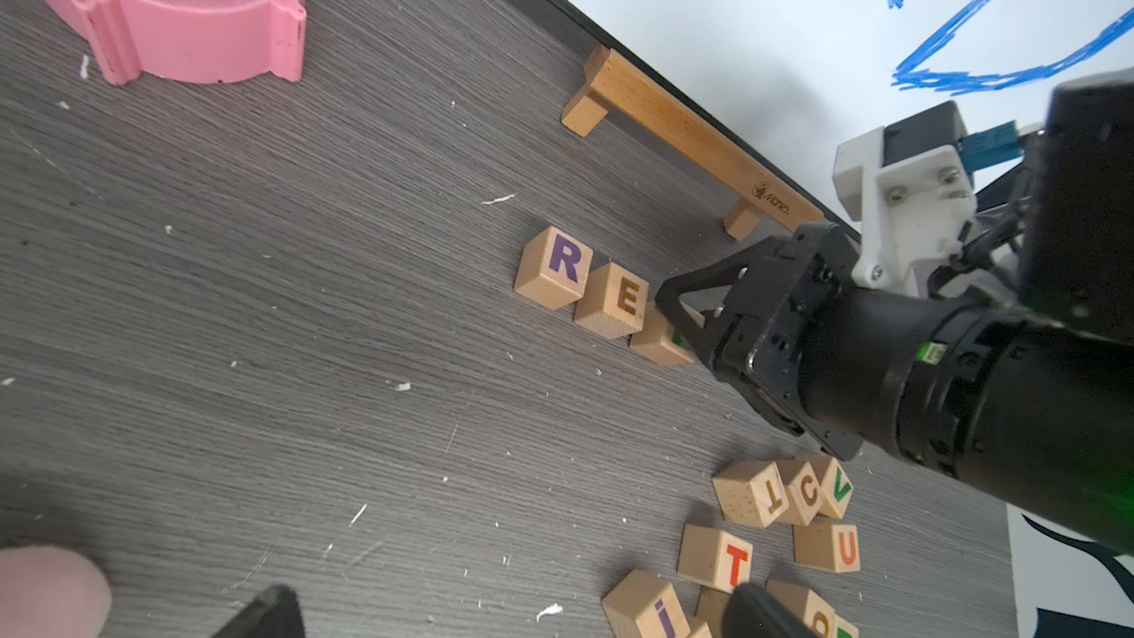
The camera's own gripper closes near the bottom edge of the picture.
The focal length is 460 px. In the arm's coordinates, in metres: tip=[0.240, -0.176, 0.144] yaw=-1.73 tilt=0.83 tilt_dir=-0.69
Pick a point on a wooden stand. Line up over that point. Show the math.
Wooden stand: at (618, 85)
Where the gripper would land: (359, 535)
Gap right in the image ~ 0.114 m
Gap up in the image ~ 0.219 m
Image right, in the arm's axes = (cos(yaw), sin(yaw)) = (cos(-1.73), sin(-1.73)) = (-0.159, -0.987)
Image up, in the arm's axes = (-sin(yaw), cos(yaw)) = (0.987, -0.159)
Move = gap right * image right + gap up * image up = 0.114 * (-0.159, -0.987) + 0.219 * (0.987, -0.159) = (0.198, -0.147) m
Goal = tip + move = (0.240, -0.176) + (0.198, -0.147) = (0.438, -0.323) m
Length of the move = sqrt(0.198**2 + (-0.147)**2) = 0.247 m
Already lined up (within 0.02 m)? 0.247 >= 0.02, so no
